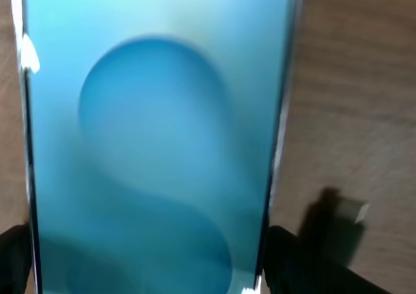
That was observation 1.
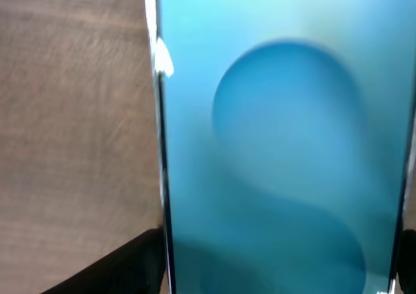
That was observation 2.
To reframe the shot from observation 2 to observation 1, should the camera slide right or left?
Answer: right
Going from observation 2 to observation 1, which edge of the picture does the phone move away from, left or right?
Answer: right
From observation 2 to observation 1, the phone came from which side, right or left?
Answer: right
